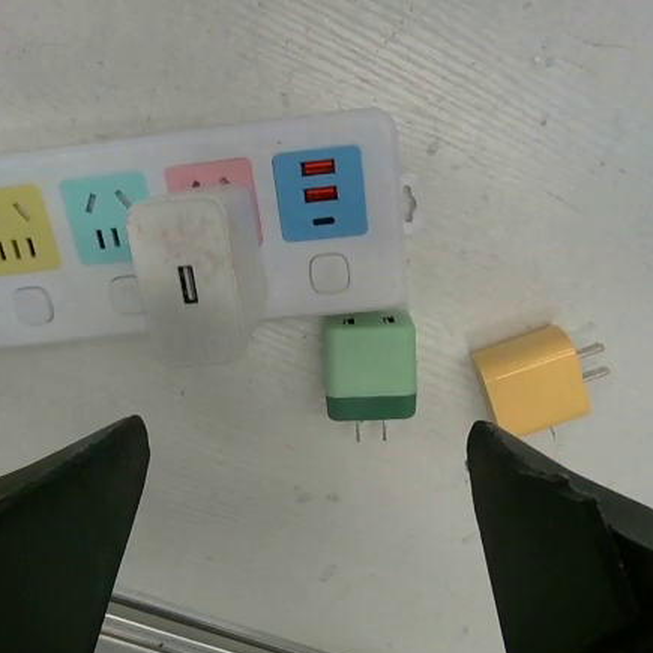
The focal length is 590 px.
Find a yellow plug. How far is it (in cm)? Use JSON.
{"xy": [532, 374], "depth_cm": 26.1}
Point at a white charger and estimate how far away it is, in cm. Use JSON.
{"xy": [195, 240], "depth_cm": 18.1}
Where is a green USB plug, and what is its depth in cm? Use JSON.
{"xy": [368, 346], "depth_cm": 25.6}
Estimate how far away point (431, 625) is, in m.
0.352
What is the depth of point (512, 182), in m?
0.255
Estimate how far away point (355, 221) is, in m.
0.232
